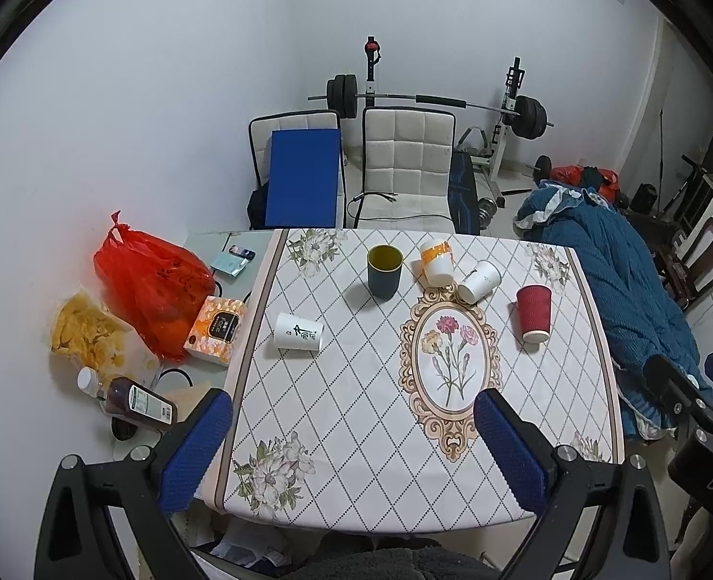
From the camera, how far is the red plastic bag @ 153,285? Report lengths in inches.
=> 18.7
Has the orange tissue box @ 216,324 got more than 53 inches of space between it and the camera? True or false?
=> False
Along the viewing direction, how far away is the surface at 267,138? Report lengths in inches.
=> 45.2
What depth does the camera see the red ribbed cup @ 535,313 at? Report lengths in inches.
=> 21.6
Which would the camera see as farther away: the patterned table @ 350,434 or the orange-banded white cup @ 436,261?
=> orange-banded white cup
Answer this for the image: the sauce bottle @ 131,403 closer to the camera than the plain white cup @ 479,280? True or false?
=> True
Please tell me whether the surface at 479,108 or the surface at 208,253 is farther from the camera.
=> surface at 479,108
